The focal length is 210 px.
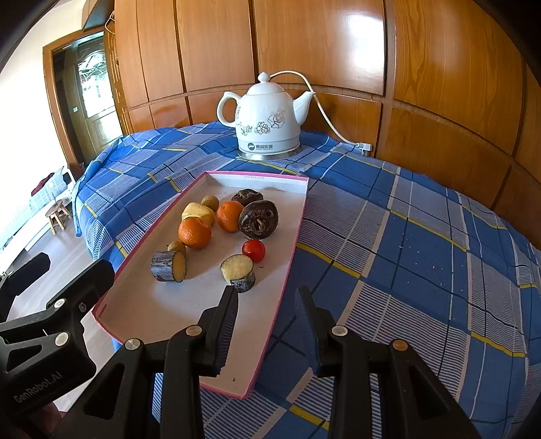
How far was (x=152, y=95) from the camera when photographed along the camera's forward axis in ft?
2.582

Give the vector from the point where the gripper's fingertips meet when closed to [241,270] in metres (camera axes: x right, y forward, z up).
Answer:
(-0.024, 0.066, 0.003)

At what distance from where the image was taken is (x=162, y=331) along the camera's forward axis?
0.570 ft

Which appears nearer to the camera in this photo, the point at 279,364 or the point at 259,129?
the point at 279,364

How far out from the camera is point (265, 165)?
408 millimetres

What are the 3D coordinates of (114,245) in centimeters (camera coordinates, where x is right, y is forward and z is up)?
(-24.9, 27.3, -1.6)

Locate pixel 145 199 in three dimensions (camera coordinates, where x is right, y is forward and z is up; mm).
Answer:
(-220, 329, 67)

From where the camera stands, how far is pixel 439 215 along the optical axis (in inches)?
11.27

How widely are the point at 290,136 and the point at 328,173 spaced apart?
123 millimetres

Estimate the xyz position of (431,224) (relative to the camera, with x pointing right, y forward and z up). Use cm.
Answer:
(28.0, 27.1, 1.9)

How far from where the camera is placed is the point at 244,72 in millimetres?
502

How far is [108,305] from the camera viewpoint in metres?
0.178

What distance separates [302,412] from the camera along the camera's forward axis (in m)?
0.123

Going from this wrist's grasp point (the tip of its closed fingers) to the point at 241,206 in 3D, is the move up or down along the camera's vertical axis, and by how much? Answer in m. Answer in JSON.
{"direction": "up", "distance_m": 0.073}

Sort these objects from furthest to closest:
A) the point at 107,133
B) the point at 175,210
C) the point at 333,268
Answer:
the point at 107,133 > the point at 175,210 > the point at 333,268

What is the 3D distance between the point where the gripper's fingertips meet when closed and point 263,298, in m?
0.075

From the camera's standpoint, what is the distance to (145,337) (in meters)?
0.167

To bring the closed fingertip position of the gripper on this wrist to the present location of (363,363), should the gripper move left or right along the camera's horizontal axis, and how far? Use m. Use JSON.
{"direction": "right", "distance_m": 0.033}

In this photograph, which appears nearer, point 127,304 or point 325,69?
point 127,304

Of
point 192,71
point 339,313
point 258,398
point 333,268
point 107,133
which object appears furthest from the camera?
point 107,133

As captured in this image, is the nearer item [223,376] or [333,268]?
[223,376]

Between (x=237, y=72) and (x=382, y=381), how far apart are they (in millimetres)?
758

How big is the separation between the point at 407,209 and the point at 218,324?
355mm

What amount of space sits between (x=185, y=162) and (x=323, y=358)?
1.611 feet

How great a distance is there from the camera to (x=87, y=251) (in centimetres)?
35.0

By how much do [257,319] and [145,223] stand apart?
0.808ft

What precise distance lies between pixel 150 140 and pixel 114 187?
36.0 cm
